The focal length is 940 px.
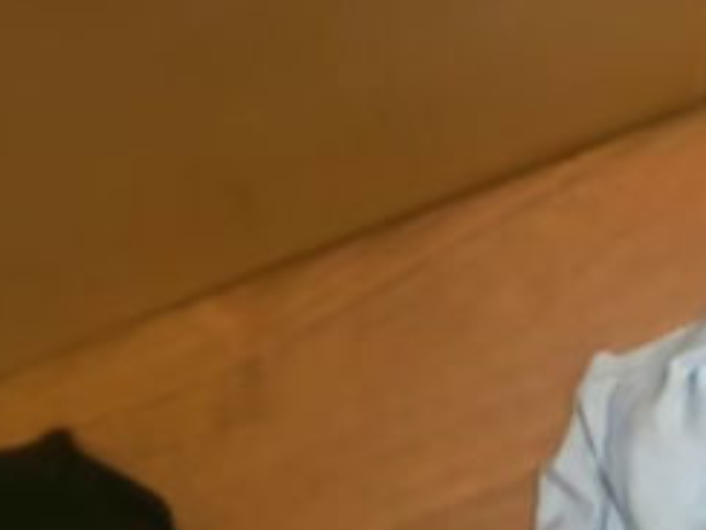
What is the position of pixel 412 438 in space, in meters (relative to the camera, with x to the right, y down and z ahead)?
(0.033, 0.092, 0.496)

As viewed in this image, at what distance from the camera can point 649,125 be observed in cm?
53.5

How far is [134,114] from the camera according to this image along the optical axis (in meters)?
0.425

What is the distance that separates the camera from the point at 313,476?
50.3 cm

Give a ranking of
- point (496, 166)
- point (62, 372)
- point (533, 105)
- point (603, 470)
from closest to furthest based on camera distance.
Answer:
1. point (603, 470)
2. point (533, 105)
3. point (496, 166)
4. point (62, 372)

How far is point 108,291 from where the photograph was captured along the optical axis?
0.535m

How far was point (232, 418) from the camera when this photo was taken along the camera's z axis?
1.737 feet

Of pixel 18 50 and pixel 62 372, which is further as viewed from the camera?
pixel 62 372

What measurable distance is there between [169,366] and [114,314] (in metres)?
0.042

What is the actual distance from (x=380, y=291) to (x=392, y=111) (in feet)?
0.374

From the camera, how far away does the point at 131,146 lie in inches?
17.43

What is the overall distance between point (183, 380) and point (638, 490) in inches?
10.16

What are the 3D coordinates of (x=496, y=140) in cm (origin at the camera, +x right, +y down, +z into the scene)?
(7.9, -6.8, 51.2)

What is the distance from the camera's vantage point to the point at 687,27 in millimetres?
472

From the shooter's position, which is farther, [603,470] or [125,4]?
[603,470]

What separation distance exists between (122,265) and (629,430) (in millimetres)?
278

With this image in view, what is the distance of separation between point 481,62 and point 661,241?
145 mm

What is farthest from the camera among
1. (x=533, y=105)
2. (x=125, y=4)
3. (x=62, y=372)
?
(x=62, y=372)

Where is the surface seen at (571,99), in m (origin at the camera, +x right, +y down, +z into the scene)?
(0.118, -0.089, 0.500)

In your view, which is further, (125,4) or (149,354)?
(149,354)

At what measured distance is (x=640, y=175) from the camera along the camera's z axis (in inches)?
20.64

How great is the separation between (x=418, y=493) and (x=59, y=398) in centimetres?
21.8

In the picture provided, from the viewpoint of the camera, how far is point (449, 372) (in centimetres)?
50.6
